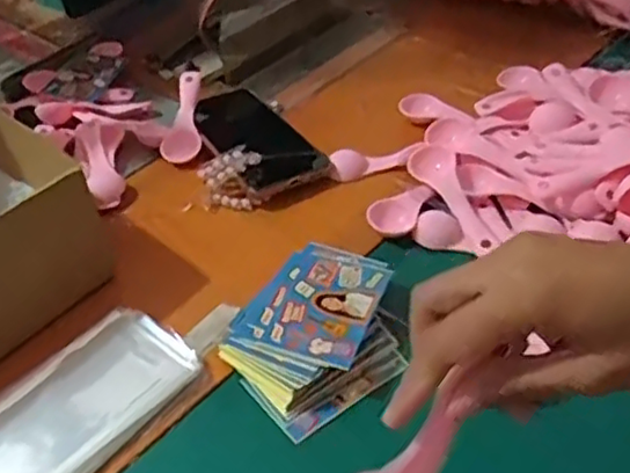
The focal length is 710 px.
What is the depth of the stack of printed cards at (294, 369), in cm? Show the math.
Opposite edges: (242, 387), (393, 272)
Real size parallel to the image plane ≈ 12.4 cm
Apparent size = √((393 − 242)² + (387 − 272)²) = 190 px
Depth = focal length × real size ÷ apparent size = 710 × 12.4 ÷ 190 = 46.3 cm
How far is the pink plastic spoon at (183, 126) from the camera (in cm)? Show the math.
Opposite edges: (200, 73), (172, 163)
Real size parallel to the image plane ≈ 8.8 cm
Apparent size = √((200 − 172)² + (163 − 73)²) = 94 px
Depth = focal length × real size ÷ apparent size = 710 × 8.8 ÷ 94 = 66.5 cm
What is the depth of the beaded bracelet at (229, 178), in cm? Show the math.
Opposite edges: (239, 145), (239, 210)
Real size parallel to the image plane ≈ 5.4 cm
Apparent size = 210 − 145 = 65 px
Depth = focal length × real size ÷ apparent size = 710 × 5.4 ÷ 65 = 59.0 cm
